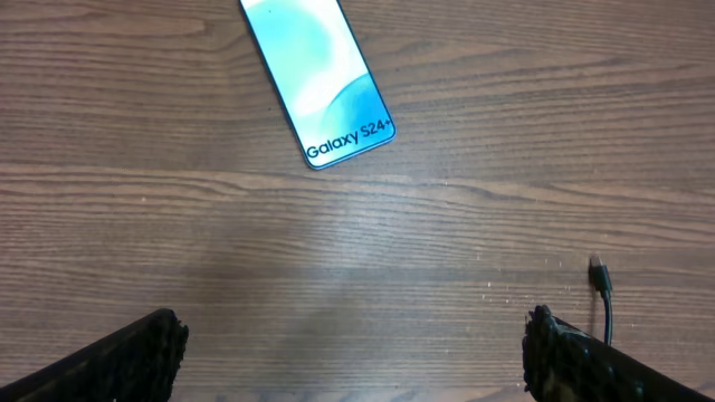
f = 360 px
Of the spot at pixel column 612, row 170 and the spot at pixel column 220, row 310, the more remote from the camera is the spot at pixel column 612, row 170.
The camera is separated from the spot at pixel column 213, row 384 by 259 millimeters.
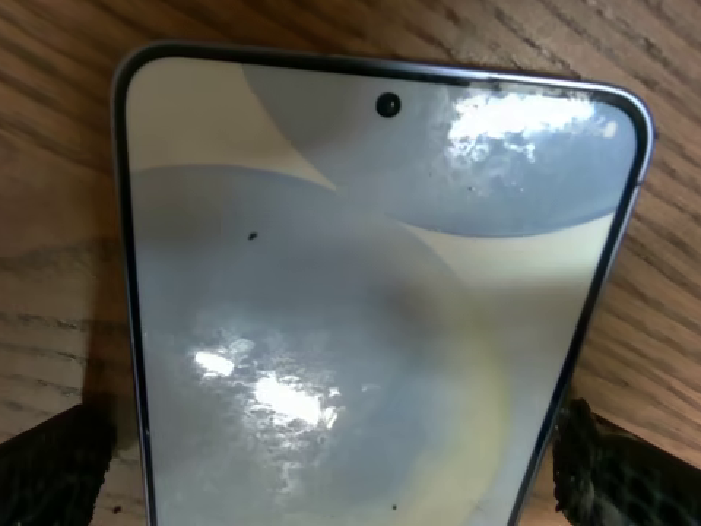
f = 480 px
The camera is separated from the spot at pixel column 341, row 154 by 66 millimeters.
